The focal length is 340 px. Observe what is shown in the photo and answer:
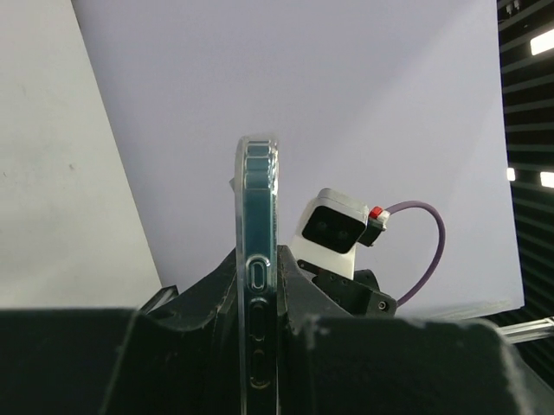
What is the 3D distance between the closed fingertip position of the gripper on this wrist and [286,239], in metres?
0.733

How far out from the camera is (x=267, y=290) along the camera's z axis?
0.089 m

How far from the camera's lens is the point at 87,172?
66.9 centimetres

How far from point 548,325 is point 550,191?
223.9 centimetres

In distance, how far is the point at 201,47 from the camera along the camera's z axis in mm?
798

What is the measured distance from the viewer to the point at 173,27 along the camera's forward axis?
0.794m

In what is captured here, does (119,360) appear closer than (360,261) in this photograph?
Yes

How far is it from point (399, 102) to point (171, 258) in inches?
27.09

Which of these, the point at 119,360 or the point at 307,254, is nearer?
the point at 119,360

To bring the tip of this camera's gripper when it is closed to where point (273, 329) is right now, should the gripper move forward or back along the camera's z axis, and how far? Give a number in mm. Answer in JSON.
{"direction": "back", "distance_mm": 62}

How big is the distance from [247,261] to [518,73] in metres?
3.192

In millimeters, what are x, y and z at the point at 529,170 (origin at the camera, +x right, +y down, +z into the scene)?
(2015, -323, 2666)

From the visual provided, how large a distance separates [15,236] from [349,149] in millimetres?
682

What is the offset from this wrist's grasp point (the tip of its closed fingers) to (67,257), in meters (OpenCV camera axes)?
(-0.341, 0.059, 0.412)

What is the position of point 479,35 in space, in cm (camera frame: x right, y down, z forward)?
(47.0, -40.3, 77.1)

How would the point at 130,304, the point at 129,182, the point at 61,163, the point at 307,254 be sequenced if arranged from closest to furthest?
the point at 307,254, the point at 61,163, the point at 130,304, the point at 129,182

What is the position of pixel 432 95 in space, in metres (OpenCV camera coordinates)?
(0.374, -0.276, 0.803)

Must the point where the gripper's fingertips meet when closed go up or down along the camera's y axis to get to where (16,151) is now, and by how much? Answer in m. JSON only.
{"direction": "up", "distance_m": 0.108}

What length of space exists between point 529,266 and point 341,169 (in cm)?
302.6

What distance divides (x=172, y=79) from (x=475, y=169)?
2.543 feet

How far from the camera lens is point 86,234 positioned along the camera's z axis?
2.031ft

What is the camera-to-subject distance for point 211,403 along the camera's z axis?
2.81 inches

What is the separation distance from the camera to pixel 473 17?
0.763 metres

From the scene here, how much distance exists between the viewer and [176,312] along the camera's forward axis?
0.244 ft

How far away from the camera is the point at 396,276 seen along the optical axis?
90.6 cm

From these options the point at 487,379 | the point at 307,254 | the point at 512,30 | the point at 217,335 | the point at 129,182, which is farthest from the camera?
the point at 512,30
